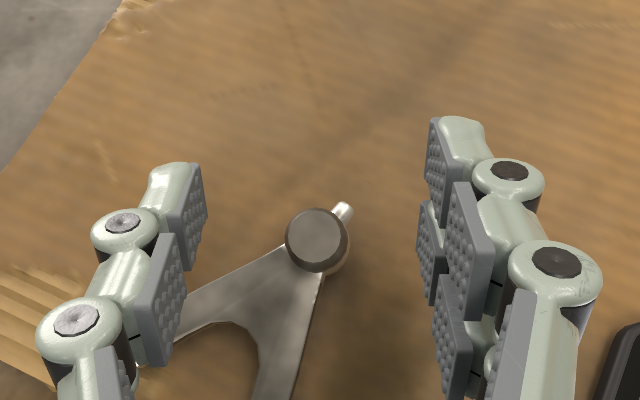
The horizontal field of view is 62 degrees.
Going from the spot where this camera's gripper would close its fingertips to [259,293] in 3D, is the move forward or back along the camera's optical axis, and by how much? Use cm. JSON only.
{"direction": "forward", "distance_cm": 2.5}

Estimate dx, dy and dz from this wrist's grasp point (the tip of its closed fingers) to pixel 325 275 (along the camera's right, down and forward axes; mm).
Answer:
(4, 24, 28)

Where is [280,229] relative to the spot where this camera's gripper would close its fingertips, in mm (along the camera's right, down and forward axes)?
(-12, 10, 46)

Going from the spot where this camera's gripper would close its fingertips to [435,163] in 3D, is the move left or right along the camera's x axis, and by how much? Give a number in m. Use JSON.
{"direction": "right", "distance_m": 0.030}

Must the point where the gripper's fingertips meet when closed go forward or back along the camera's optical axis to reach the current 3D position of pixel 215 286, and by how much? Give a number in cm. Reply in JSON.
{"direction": "forward", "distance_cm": 2.7}

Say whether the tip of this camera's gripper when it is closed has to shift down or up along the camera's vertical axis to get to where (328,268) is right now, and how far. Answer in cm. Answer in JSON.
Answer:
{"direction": "down", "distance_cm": 2.1}

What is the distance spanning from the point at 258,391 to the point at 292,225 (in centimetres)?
5.2

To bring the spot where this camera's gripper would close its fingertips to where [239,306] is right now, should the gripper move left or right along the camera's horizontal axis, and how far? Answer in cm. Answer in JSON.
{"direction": "left", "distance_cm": 2.4}

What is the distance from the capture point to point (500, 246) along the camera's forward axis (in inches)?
3.75

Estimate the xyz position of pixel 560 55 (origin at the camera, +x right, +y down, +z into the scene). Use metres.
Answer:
(0.099, -0.059, 0.219)

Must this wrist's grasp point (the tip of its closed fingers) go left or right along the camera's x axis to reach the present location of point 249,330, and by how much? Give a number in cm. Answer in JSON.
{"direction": "left", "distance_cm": 2.0}

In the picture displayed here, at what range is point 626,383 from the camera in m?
0.162

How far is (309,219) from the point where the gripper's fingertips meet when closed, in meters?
0.021

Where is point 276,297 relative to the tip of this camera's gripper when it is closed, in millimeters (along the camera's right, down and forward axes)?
(-12, 30, 24)

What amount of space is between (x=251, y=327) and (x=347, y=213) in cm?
4.8

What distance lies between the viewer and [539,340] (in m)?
0.076

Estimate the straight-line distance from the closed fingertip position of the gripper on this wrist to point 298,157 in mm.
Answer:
60

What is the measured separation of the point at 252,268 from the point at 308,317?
0.079ft

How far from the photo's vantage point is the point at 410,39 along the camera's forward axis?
0.729 feet

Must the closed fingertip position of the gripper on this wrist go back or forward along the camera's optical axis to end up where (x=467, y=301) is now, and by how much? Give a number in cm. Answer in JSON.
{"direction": "back", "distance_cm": 4.6}
